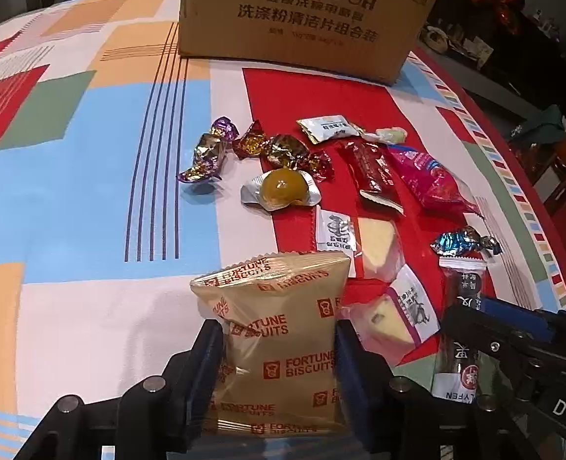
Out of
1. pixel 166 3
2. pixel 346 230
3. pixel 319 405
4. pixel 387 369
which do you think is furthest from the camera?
pixel 166 3

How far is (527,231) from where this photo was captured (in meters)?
0.234

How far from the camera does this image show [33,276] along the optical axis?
0.117 meters

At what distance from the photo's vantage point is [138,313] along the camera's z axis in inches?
4.89

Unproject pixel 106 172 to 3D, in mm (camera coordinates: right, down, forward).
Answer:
(-108, -37, 161)

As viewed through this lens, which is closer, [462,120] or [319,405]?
[319,405]

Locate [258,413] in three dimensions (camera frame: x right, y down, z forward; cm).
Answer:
(-0.9, 6.9, 9.9)

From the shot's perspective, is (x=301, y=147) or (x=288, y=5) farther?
(x=288, y=5)

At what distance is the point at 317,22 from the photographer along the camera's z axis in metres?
0.230

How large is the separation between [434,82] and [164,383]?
46.2cm

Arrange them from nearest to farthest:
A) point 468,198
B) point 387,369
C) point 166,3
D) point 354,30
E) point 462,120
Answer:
point 387,369
point 468,198
point 354,30
point 462,120
point 166,3

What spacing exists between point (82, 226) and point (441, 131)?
329 millimetres

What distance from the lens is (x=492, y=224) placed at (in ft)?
0.722

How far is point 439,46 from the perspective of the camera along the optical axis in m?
1.665

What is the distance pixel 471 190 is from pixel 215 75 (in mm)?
252

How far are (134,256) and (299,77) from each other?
0.733ft

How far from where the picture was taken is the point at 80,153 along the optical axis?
0.541 ft

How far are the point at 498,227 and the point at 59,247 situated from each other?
32.5cm

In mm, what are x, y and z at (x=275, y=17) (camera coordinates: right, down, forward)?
(-6, -192, 223)

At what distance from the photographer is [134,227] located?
147mm

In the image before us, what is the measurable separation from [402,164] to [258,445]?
0.202 metres

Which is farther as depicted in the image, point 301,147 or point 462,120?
point 462,120

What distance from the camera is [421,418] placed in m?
0.058
